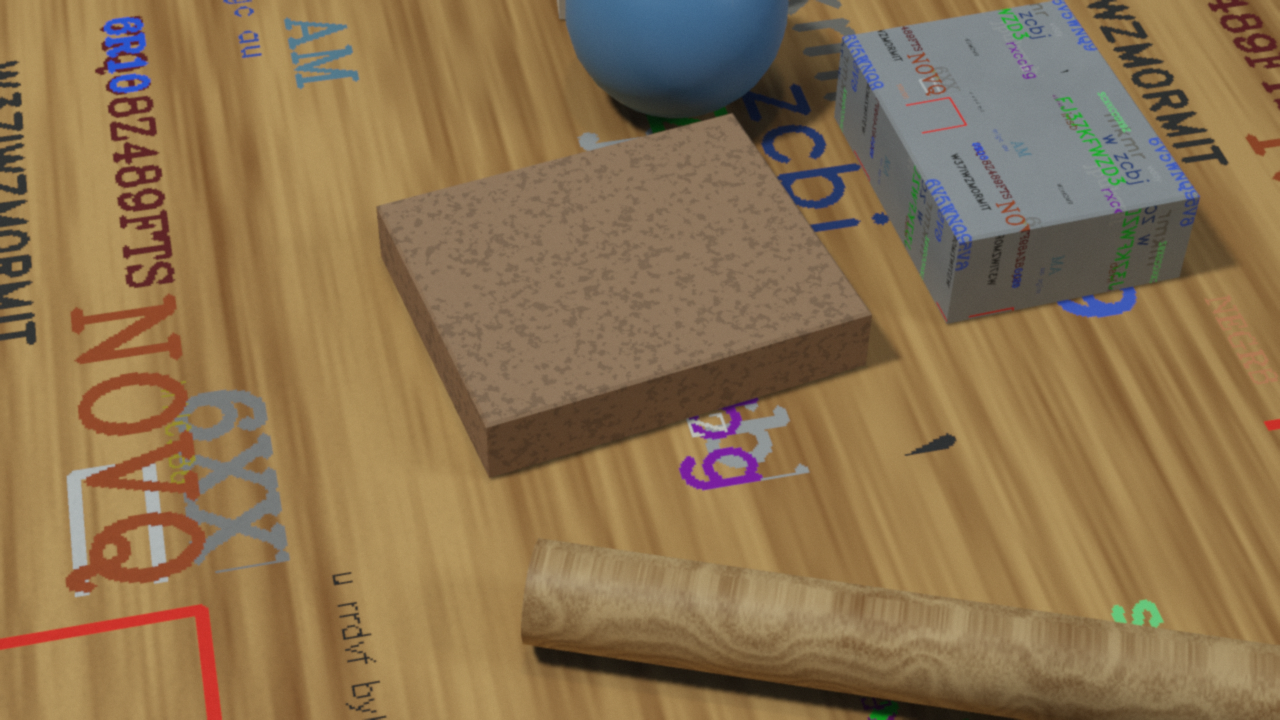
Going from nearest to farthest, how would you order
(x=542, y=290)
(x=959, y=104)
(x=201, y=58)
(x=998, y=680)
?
(x=998, y=680), (x=542, y=290), (x=959, y=104), (x=201, y=58)

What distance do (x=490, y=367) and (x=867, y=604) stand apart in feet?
0.383

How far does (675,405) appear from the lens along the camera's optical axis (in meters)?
0.556

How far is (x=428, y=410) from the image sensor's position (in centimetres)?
56.3

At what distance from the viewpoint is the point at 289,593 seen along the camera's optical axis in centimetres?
52.1

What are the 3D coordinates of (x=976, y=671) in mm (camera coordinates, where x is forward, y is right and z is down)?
(483, 74, 68)

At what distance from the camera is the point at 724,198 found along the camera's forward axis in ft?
1.939

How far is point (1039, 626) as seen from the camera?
19.12 inches

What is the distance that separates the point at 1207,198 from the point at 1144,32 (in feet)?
0.251

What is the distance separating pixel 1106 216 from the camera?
1.883 ft

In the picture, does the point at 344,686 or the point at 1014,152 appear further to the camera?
the point at 1014,152

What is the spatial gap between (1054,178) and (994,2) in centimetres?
12.2

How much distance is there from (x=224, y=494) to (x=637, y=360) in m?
0.107

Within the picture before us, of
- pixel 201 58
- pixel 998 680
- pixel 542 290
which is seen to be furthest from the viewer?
pixel 201 58

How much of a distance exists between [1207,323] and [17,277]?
12.60 inches

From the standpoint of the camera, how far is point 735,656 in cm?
49.1

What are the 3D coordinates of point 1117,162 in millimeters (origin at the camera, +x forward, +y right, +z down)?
(587, 127, -53)

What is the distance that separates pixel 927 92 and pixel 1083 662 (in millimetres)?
189

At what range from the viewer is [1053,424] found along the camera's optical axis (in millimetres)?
562

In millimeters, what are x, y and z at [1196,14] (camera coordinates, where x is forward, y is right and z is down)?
(684, 173, -107)

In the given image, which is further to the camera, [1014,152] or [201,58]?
[201,58]

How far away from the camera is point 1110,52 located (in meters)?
0.670
